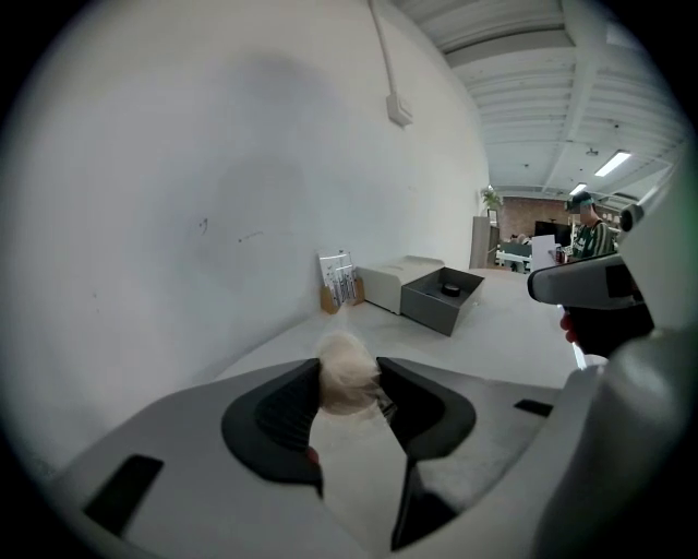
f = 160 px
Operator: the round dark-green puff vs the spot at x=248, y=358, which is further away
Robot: There isn't a round dark-green puff in this view.
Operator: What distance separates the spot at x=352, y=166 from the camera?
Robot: 35.5 cm
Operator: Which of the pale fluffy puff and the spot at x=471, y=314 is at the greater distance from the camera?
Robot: The spot at x=471, y=314
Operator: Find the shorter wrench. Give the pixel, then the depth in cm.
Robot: I can't spot any shorter wrench.
